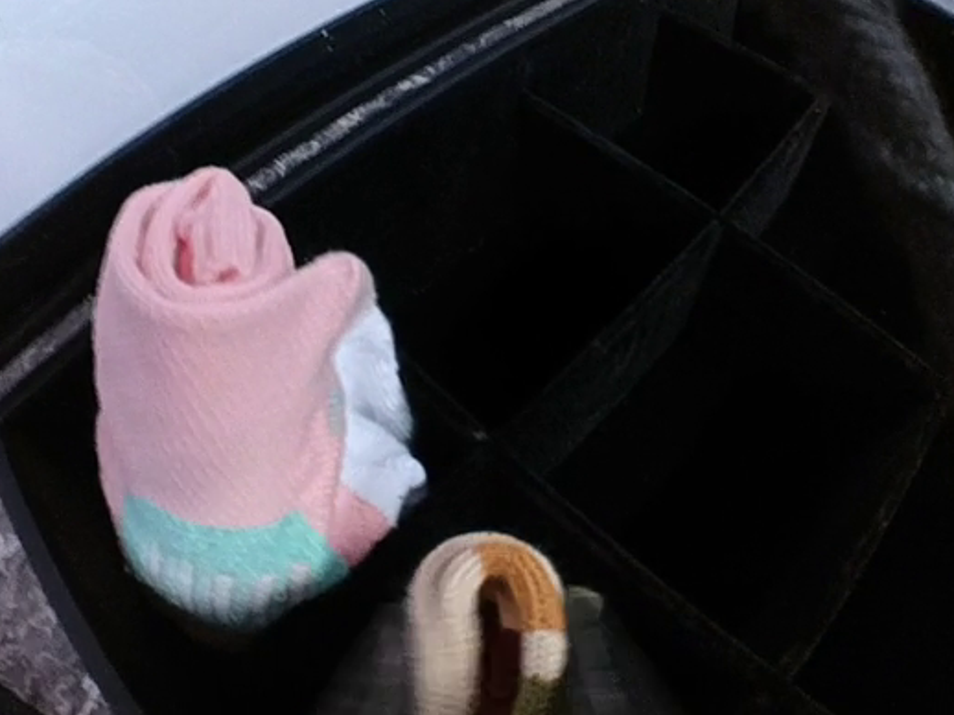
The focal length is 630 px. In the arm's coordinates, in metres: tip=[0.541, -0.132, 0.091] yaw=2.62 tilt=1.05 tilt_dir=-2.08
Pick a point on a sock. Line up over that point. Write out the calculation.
Sock: pixel (256, 463)
Where the gripper would land: (495, 627)
Offset right in the image ≈ -0.035 m
Offset up in the image ≈ 0.020 m
Image right, in the arm's axes = (cos(yaw), sin(yaw)) = (cos(2.62), sin(2.62)) = (-0.867, 0.498)
Image up, in the arm's axes = (-sin(yaw), cos(yaw)) = (-0.498, -0.867)
Move = offset right × image right + offset up × image up = -0.035 × (-0.867, 0.498) + 0.020 × (-0.498, -0.867) = (0.020, -0.035) m
Target = tip + move = (0.541, -0.132) + (0.020, -0.035) = (0.561, -0.167) m
Length of the move = √(0.020² + (-0.035)²) = 0.040 m
Lined up before moving (within 0.02 m)? 0.040 ≥ 0.02, so no
